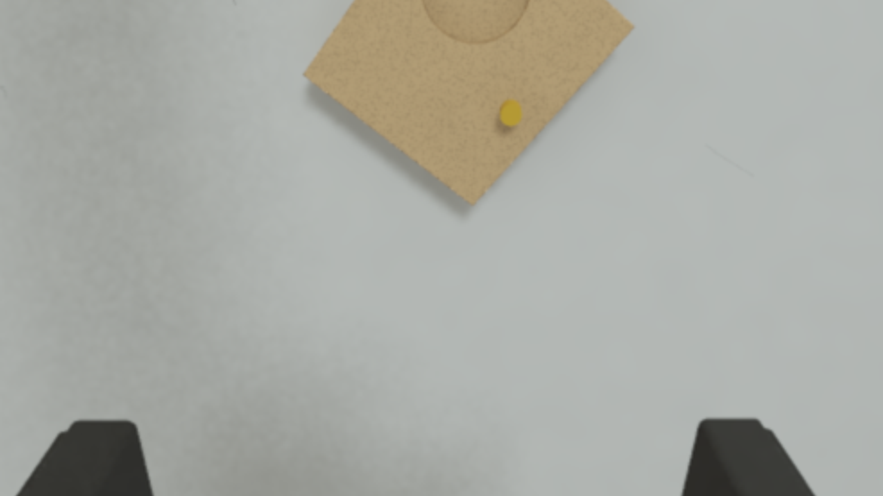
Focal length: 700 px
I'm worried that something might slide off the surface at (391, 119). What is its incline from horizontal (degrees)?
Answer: 0
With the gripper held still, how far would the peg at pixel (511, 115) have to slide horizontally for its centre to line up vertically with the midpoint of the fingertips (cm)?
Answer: 2.1
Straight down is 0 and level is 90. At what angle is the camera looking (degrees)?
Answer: 27
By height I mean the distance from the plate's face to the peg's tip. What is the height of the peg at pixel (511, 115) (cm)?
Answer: 0.7
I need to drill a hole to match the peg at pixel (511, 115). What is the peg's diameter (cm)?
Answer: 0.7
